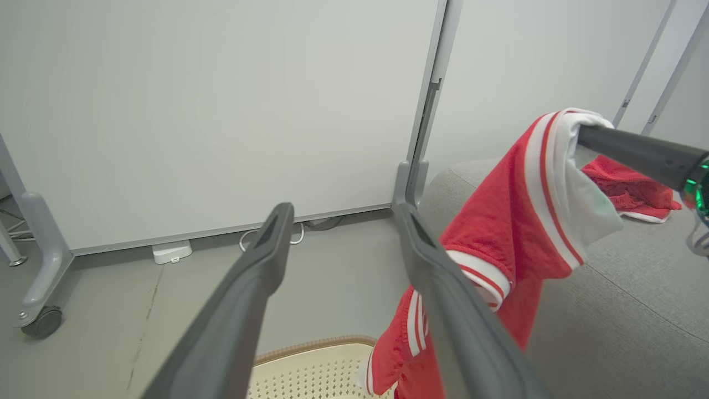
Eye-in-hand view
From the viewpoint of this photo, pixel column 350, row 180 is eighty-seven centimetres away.
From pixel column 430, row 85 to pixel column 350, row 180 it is thirty-eight centimetres.
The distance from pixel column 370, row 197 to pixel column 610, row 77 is one hundred thirteen centimetres.
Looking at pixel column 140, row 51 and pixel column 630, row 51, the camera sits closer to pixel column 140, row 51.
